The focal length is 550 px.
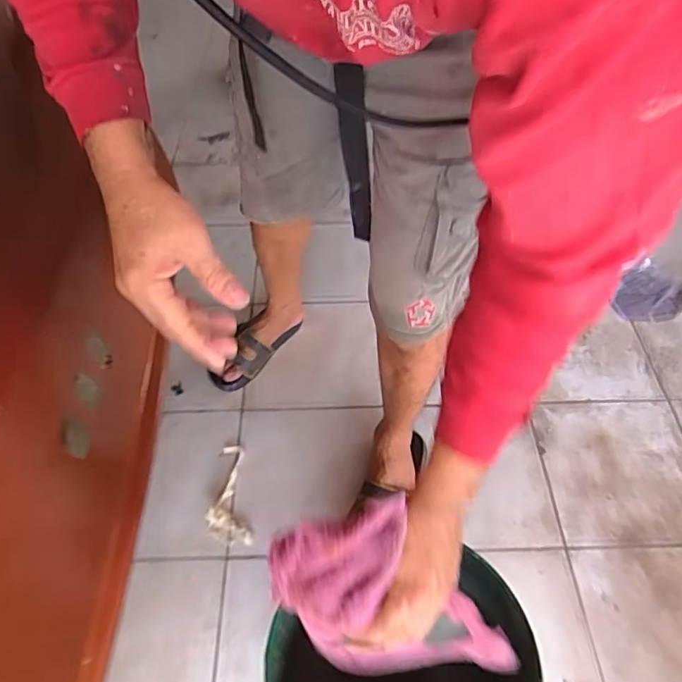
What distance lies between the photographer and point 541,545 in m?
0.962

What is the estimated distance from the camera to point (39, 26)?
398 mm

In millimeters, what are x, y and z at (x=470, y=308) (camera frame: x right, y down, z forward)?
(103, -26, 438)

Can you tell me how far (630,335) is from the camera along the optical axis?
1247 mm

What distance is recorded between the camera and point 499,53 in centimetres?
22.6

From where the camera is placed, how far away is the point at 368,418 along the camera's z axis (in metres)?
1.107

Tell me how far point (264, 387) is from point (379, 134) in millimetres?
695

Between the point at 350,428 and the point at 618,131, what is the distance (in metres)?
0.890

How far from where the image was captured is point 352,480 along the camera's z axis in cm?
102.1

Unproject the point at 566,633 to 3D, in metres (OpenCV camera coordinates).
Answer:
(0.362, 0.469, 0.884)

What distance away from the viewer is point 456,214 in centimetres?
57.9

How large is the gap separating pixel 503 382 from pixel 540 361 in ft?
0.106

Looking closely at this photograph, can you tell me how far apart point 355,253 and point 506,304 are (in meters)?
0.987

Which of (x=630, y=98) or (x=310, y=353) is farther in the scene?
(x=310, y=353)

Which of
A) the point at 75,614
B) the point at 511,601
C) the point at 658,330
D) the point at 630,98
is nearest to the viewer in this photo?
the point at 630,98

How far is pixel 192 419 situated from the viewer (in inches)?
44.03

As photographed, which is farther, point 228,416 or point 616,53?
point 228,416

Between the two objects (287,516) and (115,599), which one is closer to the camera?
(115,599)

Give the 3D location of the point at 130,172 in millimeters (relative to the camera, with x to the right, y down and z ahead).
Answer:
(-154, -124, 399)

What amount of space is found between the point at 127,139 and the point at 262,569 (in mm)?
756

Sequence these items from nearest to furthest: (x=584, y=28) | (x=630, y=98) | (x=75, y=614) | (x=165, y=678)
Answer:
(x=584, y=28)
(x=630, y=98)
(x=75, y=614)
(x=165, y=678)

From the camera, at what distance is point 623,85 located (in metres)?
0.219

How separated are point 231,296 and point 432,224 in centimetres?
26.3
